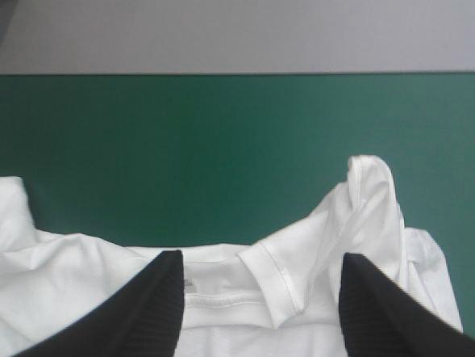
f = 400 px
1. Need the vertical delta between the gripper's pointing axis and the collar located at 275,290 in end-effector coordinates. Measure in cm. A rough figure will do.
12 centimetres down.
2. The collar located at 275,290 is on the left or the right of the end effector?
Right.
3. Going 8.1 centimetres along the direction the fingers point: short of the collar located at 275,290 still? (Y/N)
Y.
